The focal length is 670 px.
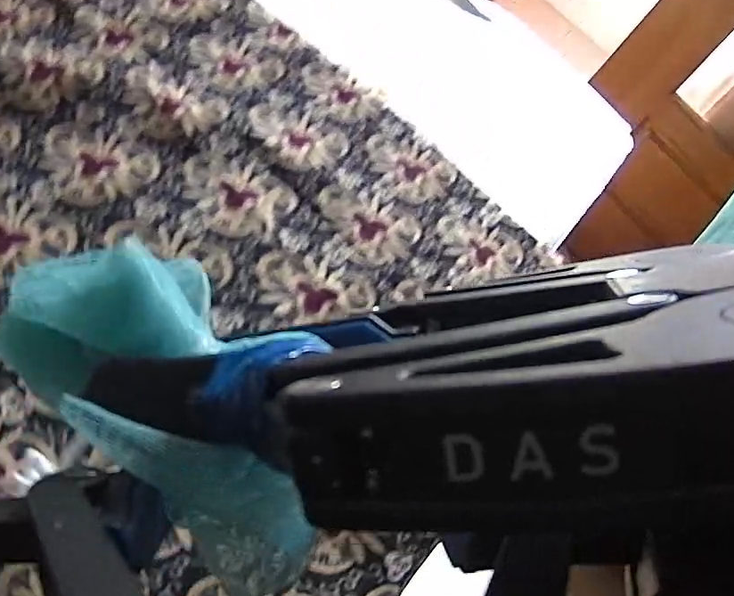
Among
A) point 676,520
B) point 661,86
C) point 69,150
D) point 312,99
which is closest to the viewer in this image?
point 676,520

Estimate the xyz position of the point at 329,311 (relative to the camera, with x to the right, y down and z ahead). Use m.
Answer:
(-0.014, 0.005, 0.250)

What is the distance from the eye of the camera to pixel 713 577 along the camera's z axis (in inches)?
2.72

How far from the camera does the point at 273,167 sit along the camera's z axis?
275 millimetres

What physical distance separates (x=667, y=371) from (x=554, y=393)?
0.012 metres

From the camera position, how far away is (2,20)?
0.817ft

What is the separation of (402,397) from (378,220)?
0.215m

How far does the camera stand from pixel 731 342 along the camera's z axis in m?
0.065

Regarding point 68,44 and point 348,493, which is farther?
point 68,44

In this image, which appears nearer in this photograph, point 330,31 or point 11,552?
point 11,552

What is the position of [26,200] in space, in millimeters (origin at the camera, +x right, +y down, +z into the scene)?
(-122, -35, 215)

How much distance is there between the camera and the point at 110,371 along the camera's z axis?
12.3 cm

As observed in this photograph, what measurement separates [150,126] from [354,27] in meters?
0.377

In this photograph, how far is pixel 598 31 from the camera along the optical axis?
7.940 ft

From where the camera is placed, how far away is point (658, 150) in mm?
1351

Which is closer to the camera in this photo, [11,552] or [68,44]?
[11,552]

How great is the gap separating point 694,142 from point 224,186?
134.7cm

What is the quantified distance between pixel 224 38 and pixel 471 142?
0.990ft

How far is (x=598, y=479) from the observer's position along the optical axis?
0.067m

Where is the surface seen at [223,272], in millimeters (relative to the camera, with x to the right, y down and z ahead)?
(-52, -9, 237)

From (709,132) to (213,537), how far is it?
1.476 m

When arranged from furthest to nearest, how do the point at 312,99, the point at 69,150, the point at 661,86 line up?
1. the point at 661,86
2. the point at 312,99
3. the point at 69,150

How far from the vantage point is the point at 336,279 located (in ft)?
0.851
